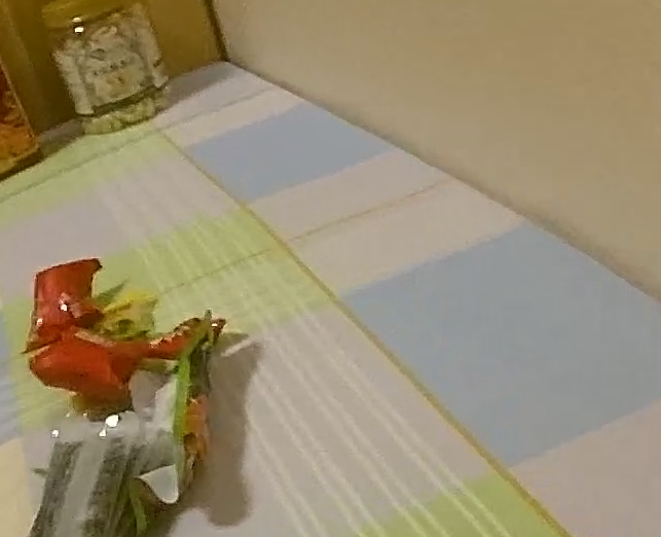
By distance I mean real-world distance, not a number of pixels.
I'd like to know the distance between the point at (x=620, y=378) and the point at (x=510, y=504). -> 8.1 centimeters
Which of the point at (x=620, y=378) or the point at (x=510, y=504) is the shorter distance from the camera? -> The point at (x=510, y=504)
How far apart are the point at (x=436, y=343) and the point at (x=430, y=269) in real space, point to point? -> 6.3 centimeters
Please tell me the depth of the point at (x=316, y=490) as seen from the camera. -> 28.7 centimeters
what depth is the point at (x=430, y=269) at -> 40.0 centimeters
Can you tell how far the point at (x=528, y=60) is from the camera? -> 37.1 centimeters
Estimate depth: the point at (x=528, y=134). -> 39.7 centimeters
What's the distance to the point at (x=436, y=343) from the camera position? -> 34.7 centimeters
